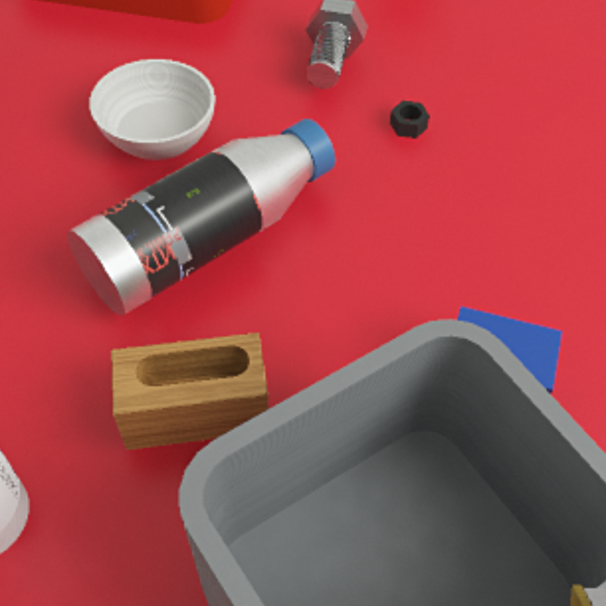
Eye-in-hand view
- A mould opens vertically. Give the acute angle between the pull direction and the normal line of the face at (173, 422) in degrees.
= 90
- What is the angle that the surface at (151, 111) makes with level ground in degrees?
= 2
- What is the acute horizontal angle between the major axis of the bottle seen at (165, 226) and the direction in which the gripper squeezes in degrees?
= 42
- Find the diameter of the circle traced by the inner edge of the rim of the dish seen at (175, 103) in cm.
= 6.3
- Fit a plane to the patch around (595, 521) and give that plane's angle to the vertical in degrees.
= 0
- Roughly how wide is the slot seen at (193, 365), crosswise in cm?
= 1.6
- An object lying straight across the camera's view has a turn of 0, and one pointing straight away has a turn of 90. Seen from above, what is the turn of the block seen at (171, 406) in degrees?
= 8
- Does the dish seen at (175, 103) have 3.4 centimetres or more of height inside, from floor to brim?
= No.
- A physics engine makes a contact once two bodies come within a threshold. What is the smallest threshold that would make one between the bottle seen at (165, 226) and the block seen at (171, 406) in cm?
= 3.0
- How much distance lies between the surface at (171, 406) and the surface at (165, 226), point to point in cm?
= 8.9
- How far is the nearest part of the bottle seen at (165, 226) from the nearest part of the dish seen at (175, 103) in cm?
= 2.6
